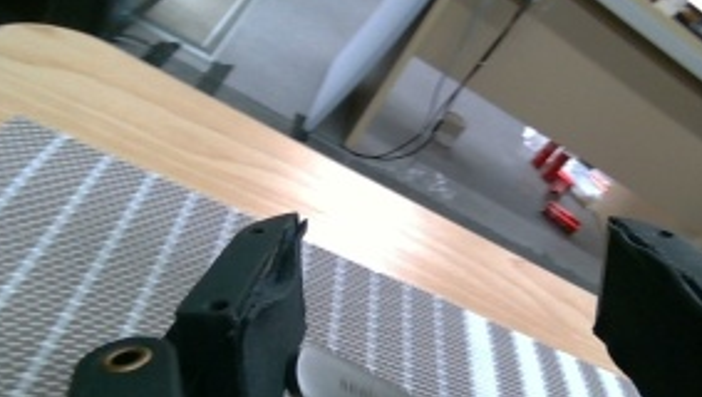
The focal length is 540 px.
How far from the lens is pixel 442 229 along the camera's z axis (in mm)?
227

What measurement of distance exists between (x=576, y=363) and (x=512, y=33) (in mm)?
1219

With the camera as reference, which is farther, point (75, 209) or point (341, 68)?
point (341, 68)

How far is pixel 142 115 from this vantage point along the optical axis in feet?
0.607

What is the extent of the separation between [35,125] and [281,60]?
1603 mm

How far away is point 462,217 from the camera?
62.41 inches

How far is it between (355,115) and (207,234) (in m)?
1.406

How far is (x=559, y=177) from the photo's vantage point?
2.154 metres

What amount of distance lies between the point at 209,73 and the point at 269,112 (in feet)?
0.585

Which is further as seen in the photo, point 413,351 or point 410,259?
point 410,259

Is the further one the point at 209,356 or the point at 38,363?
the point at 38,363

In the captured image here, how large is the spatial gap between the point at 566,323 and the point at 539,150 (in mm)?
2144

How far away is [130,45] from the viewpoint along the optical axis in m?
1.364

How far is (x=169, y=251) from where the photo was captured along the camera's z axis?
5.89 inches

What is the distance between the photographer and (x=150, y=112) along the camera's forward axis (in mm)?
188

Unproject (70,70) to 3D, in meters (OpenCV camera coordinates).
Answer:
(-0.089, -0.041, 0.183)

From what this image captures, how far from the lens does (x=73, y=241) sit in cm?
13.8

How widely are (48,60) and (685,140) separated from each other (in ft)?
5.290

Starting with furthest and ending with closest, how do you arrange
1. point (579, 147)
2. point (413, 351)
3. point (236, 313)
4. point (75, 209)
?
point (579, 147)
point (413, 351)
point (75, 209)
point (236, 313)

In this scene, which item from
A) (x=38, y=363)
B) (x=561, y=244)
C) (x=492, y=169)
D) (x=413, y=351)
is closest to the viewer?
(x=38, y=363)

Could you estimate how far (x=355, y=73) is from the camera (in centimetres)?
142.9

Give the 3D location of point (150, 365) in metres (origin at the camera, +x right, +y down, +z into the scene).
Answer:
(-0.023, 0.019, 0.063)

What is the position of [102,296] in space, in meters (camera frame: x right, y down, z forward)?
(-0.058, 0.023, 0.131)
